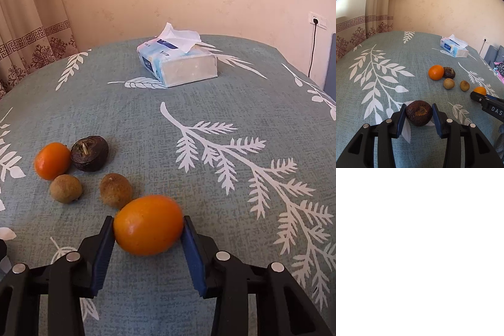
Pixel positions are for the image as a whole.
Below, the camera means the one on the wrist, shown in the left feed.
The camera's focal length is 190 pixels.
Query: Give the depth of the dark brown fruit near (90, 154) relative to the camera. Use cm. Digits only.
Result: 16.1
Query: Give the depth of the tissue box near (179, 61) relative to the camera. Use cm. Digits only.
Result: 22.8
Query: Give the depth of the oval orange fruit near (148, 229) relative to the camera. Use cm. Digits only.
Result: 9.9
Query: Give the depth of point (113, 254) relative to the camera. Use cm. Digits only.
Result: 12.1
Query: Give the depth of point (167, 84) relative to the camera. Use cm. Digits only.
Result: 24.8
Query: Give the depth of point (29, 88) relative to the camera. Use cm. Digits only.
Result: 34.8
